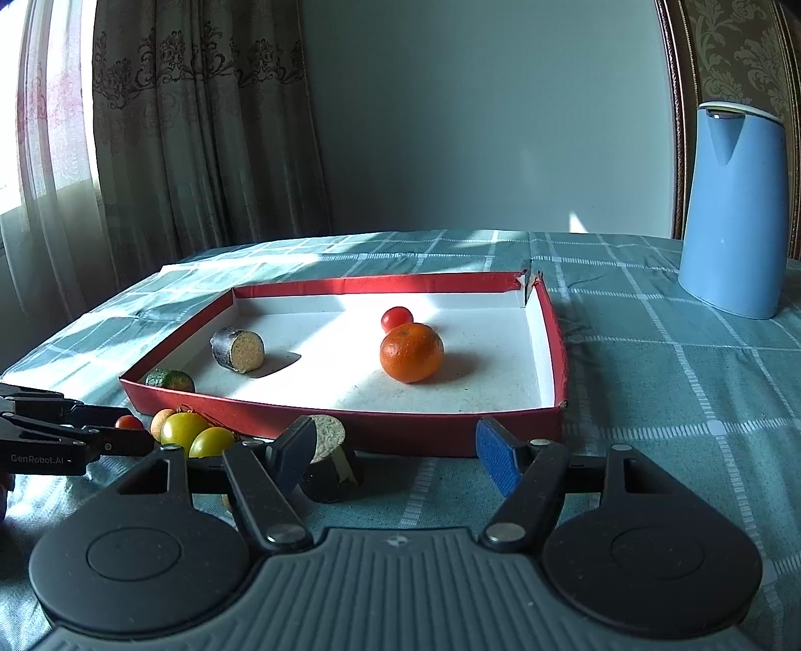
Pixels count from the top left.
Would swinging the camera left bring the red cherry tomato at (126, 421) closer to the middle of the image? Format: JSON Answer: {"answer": "yes"}
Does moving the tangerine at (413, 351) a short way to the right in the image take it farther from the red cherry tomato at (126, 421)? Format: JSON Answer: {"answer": "yes"}
